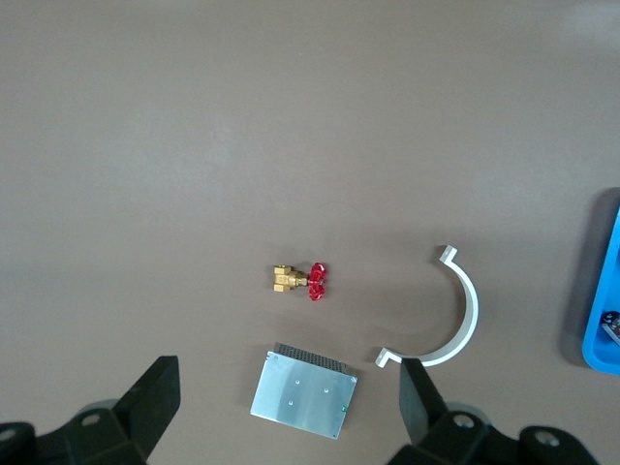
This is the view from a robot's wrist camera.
The red wheel at 318,281 sits 13.4 inches from the gripper's fingertips.
The fingertips would draw level with the white curved clip at 471,314 after a forward move of 14.0 inches.
The white curved clip at 471,314 lies to the gripper's right.
From the viewpoint of this photo, the grey metal box at 302,395 is 20.6 inches away.
Looking through the wrist camera, the vertical separation between the gripper's forward line and the grey metal box at 302,395 is 7.5 inches down.
